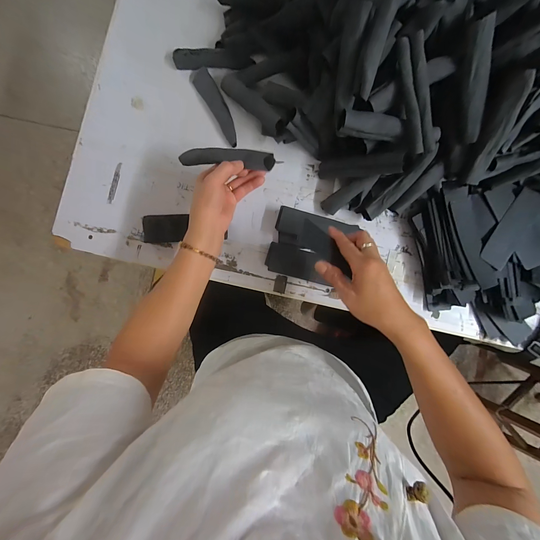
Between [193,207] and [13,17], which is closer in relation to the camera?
[193,207]

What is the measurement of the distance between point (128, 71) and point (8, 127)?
4.644 ft

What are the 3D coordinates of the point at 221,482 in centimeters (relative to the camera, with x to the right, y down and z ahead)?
(-3.6, 15.5, 18.9)

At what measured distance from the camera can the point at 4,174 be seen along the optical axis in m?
1.359

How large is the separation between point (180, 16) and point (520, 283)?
2.595ft

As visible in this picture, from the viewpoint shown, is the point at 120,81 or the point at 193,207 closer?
the point at 193,207

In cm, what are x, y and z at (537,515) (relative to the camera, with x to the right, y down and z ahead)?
(28.0, 25.7, 27.0)

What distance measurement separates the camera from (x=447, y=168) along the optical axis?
43.6 cm

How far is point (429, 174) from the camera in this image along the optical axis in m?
0.440

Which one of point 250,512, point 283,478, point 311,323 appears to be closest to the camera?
point 250,512

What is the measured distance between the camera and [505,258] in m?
0.442

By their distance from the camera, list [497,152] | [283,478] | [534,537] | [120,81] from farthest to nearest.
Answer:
[120,81] > [497,152] > [534,537] > [283,478]

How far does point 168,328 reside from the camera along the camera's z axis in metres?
0.346

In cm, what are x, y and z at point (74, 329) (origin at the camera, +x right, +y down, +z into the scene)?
(-93.8, 28.7, 124.2)

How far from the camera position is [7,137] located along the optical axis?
1.333 m

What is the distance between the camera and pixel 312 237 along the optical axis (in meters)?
0.347

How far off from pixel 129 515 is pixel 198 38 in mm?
696

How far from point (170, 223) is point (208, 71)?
0.982 feet

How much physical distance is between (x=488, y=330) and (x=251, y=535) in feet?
1.687

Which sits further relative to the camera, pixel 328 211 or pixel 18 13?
pixel 18 13

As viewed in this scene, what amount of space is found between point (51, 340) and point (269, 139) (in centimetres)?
140.4

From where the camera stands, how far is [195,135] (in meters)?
0.489

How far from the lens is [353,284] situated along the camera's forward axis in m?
0.322
